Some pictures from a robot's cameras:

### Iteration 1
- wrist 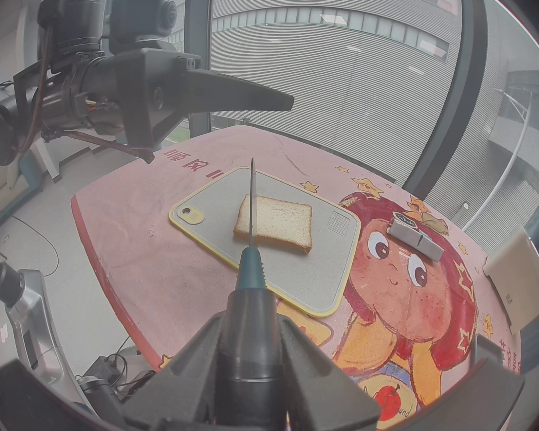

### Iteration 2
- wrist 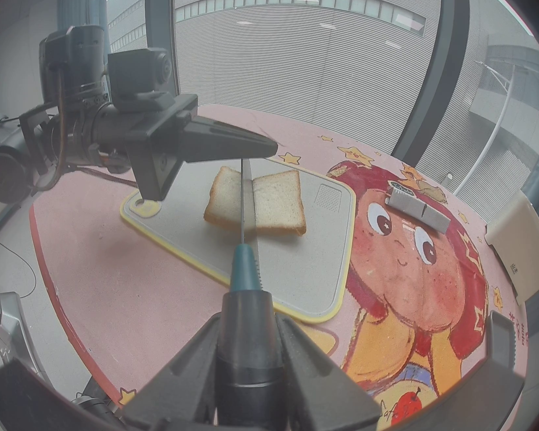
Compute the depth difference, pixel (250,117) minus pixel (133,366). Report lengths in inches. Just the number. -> 13.6
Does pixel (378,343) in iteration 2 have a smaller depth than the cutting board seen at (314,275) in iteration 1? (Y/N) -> Y
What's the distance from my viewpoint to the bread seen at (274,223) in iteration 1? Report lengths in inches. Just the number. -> 8.9
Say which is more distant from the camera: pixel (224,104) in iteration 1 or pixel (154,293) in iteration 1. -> pixel (154,293) in iteration 1
